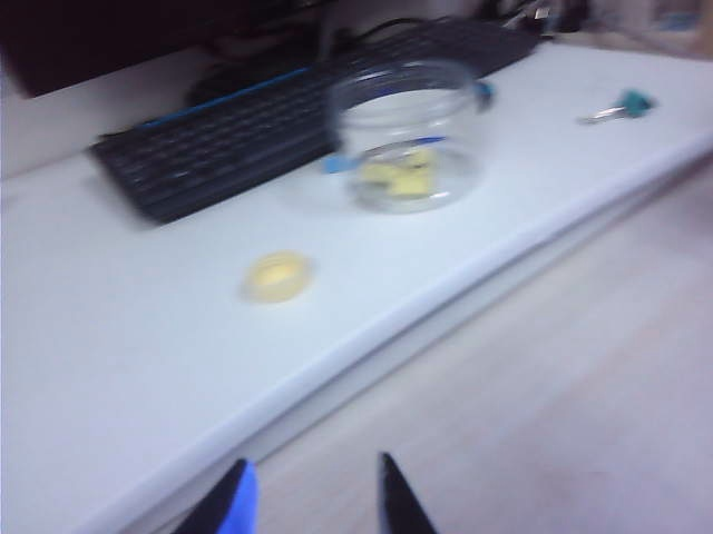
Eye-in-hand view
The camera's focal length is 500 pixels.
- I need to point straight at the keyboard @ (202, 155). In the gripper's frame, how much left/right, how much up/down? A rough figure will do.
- The gripper should go 12 cm to the left and 4 cm down.
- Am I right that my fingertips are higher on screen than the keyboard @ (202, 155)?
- No.
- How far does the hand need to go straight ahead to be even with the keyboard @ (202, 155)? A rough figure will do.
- 33 cm ahead.
